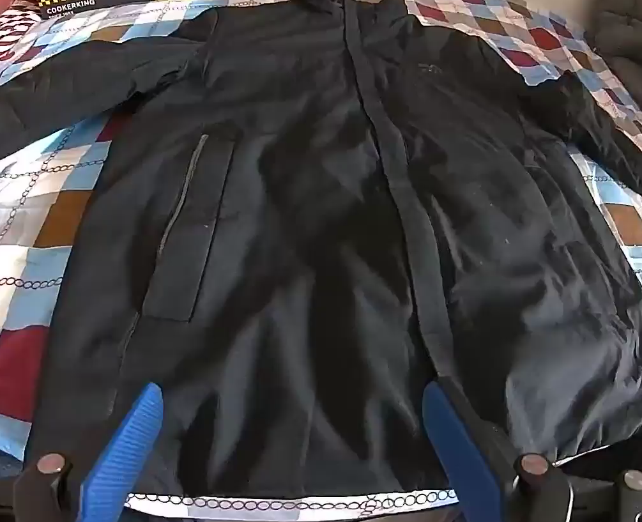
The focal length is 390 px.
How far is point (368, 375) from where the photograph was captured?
206 mm

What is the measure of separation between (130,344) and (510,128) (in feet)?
1.446

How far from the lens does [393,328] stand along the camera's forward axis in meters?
0.231

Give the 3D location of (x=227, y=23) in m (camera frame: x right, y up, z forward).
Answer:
(-0.120, 0.322, 0.452)

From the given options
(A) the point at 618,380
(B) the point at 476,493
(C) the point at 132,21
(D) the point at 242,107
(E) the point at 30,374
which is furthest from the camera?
(C) the point at 132,21

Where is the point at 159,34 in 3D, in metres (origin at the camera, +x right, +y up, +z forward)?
(-0.251, 0.368, 0.519)

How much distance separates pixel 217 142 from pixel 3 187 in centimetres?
23.0

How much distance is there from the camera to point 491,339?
22.8cm

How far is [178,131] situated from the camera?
317mm

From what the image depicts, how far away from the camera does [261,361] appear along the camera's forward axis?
8.17 inches

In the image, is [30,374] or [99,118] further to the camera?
[99,118]

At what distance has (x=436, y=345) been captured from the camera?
0.228 m

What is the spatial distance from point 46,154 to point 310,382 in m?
0.355

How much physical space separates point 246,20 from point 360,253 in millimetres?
403

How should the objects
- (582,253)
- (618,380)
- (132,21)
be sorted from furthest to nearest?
1. (132,21)
2. (582,253)
3. (618,380)

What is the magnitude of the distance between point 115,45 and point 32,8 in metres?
0.494

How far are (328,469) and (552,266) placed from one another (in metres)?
0.234

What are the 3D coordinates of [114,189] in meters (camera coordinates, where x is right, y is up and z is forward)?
(-0.155, 0.056, 0.266)

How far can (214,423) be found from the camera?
18.3 cm

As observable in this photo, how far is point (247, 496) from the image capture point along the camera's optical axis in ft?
0.553

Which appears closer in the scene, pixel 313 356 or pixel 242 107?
pixel 313 356

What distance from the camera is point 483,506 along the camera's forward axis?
0.225 ft

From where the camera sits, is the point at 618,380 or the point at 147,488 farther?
the point at 618,380
